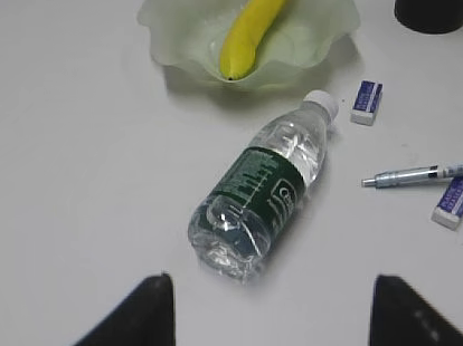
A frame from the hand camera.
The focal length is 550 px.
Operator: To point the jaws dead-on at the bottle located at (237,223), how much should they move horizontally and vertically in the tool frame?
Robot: Left: 17 mm, then down: 90 mm.
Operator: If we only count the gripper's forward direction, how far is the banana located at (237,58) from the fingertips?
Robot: 414 mm.
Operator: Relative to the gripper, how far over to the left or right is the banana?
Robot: Left: 25 mm.
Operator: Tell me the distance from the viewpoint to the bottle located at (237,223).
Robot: 355 mm.
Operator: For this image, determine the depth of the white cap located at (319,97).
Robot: 445 mm.
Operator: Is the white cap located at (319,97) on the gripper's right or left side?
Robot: Right.
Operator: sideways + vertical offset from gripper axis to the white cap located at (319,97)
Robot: Right: 45 mm, then down: 35 mm.
